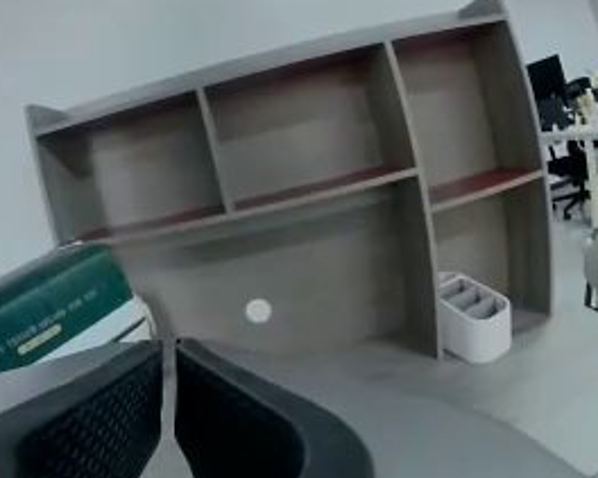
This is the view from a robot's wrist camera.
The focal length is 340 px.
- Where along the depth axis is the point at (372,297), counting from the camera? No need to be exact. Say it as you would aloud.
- Seven hundred thirty-five millimetres
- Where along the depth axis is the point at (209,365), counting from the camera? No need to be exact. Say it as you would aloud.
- Ninety-three millimetres
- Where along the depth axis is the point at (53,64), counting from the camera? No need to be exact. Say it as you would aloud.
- Five hundred eighteen millimetres
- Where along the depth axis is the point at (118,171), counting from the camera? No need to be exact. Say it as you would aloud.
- Six hundred millimetres
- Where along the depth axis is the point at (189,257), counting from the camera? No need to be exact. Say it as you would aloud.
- Six hundred fifty-nine millimetres
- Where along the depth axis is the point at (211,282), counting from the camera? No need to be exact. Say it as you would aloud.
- Six hundred seventy-nine millimetres
